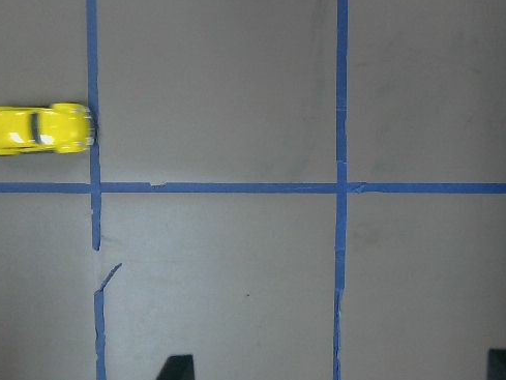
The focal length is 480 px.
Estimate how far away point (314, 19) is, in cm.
46.3
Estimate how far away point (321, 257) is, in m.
0.484
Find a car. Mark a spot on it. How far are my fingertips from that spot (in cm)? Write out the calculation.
Where the fingertips would meet: pixel (338, 365), depth ≈ 16.0 cm
Car: pixel (6, 130), depth ≈ 45.5 cm
Forward = object depth - fingertip depth = 45.5 - 16.0 = 29.5 cm
Right of the fingertips ≈ -29.7 cm
Down from the fingertips ≈ -11.2 cm
Distance = sqrt(forward^2 + right^2 + down^2) = sqrt(29.5^2 + (-29.7)^2 + (-11.2)^2) = 43.3 cm
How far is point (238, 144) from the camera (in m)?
0.475
